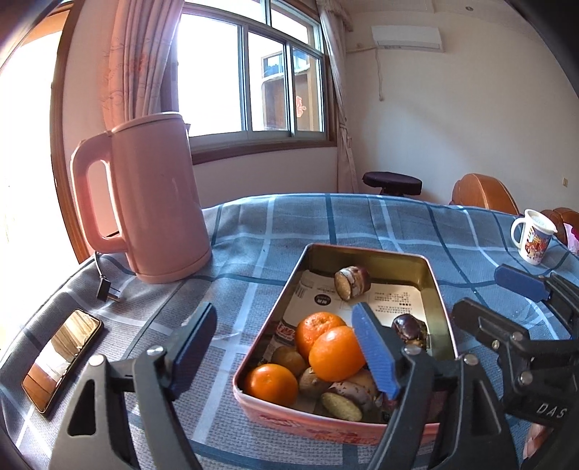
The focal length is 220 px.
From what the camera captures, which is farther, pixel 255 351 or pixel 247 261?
pixel 247 261

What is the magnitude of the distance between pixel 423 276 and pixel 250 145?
130.6cm

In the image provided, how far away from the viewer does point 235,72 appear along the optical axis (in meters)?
1.09

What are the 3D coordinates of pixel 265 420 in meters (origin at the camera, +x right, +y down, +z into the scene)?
(-0.012, 0.114, 0.112)

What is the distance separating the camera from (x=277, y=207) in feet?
1.28

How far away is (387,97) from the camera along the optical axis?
183.8 cm

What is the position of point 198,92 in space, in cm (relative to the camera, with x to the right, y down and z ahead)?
(-47.9, -87.9, 95.9)

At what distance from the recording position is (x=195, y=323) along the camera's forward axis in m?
0.09

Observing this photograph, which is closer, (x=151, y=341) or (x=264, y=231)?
(x=151, y=341)

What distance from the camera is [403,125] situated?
189.1cm

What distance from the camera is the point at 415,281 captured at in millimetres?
238

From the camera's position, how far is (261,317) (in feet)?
0.72

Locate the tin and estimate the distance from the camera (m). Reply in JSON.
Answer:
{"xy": [366, 253], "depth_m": 0.249}

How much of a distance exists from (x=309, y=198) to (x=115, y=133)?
13.34 inches

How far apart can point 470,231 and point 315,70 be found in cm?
227.6

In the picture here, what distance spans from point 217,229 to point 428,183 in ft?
8.03

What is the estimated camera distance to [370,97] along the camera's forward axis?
1944 mm

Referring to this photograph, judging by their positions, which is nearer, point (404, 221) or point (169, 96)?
point (404, 221)

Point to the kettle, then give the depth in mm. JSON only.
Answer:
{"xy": [156, 202], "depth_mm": 252}

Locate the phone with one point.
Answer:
(61, 357)

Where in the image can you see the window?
(249,79)
